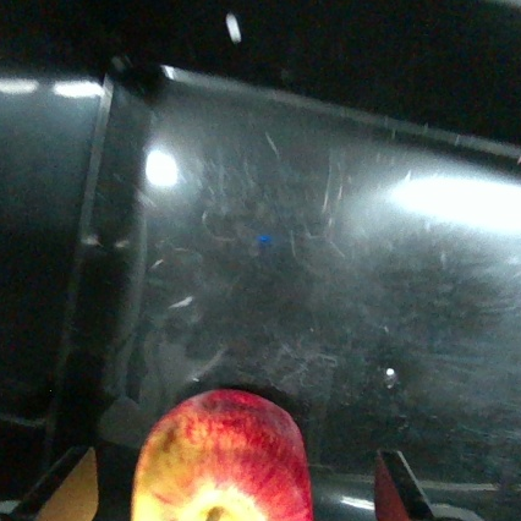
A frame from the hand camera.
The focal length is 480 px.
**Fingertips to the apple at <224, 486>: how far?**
0.8 cm.

